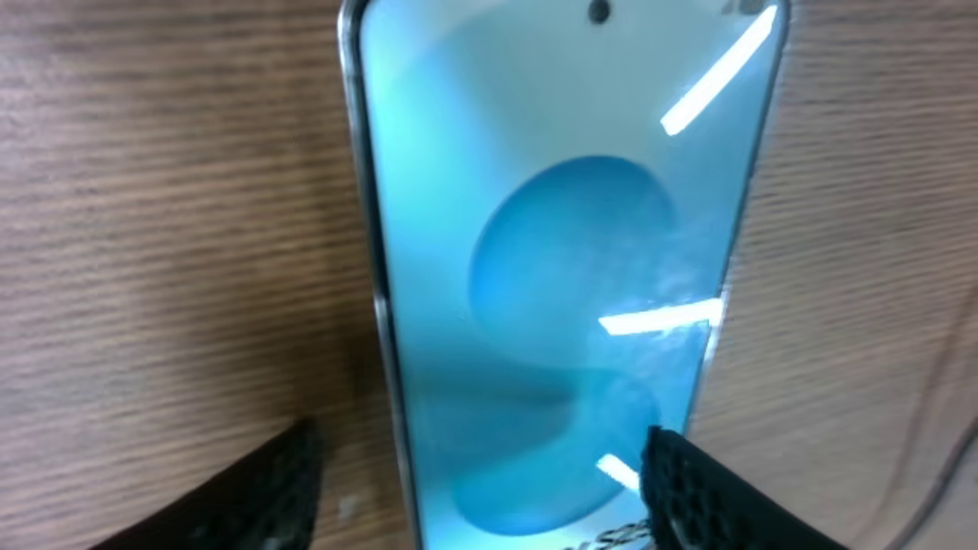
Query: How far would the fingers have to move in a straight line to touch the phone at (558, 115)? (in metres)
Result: 0.06
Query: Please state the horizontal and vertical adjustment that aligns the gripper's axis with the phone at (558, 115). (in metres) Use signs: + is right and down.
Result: [0.01, -0.06]
